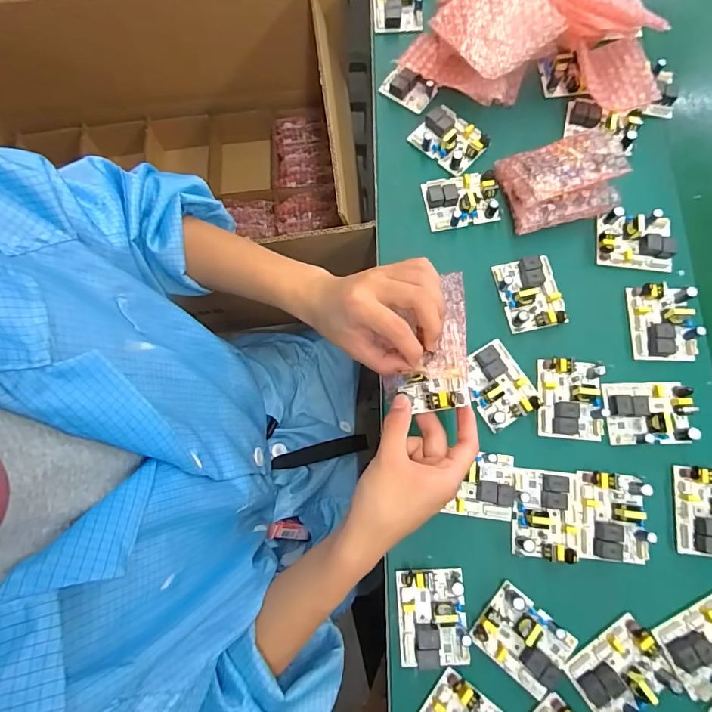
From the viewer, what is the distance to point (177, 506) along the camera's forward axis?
29.2 cm

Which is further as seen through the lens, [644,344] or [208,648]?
[644,344]

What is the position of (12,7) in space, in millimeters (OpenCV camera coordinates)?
(-482, -490, 604)

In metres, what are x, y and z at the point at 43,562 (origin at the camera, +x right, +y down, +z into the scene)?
(-0.151, 0.100, 0.209)

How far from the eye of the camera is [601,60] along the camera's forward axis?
0.533 metres

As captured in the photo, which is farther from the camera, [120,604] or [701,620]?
[701,620]

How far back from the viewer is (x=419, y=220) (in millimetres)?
520

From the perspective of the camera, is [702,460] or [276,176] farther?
[276,176]

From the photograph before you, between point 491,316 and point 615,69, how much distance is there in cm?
34.9

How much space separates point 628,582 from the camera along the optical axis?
1.335ft

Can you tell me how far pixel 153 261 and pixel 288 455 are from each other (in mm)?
292

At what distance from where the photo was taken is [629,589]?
40.6 cm

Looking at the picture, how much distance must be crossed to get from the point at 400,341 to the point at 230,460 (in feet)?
0.627

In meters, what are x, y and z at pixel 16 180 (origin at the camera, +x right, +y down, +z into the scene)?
(-0.232, -0.120, 0.294)

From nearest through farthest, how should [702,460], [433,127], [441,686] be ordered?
[441,686] → [702,460] → [433,127]

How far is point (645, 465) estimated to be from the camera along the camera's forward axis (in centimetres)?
43.3

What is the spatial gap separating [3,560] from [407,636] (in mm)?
332

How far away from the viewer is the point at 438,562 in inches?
16.45

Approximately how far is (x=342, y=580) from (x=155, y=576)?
0.439 ft

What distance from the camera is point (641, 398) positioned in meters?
0.436

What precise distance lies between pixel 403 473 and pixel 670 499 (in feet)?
0.968

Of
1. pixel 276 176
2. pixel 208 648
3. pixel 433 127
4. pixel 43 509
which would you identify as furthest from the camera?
pixel 276 176

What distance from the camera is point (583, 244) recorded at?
49.1cm
